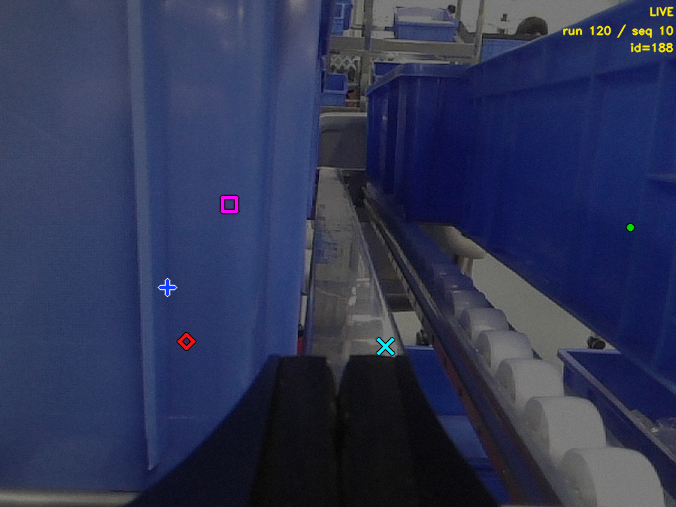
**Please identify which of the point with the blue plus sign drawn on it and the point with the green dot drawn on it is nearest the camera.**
the point with the blue plus sign drawn on it

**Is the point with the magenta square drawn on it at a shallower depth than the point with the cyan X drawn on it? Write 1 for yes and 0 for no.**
1

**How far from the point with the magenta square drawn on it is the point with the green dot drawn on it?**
213 millimeters

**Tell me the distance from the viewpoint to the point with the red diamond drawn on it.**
180 millimeters

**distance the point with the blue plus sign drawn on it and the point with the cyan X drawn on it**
160 millimeters

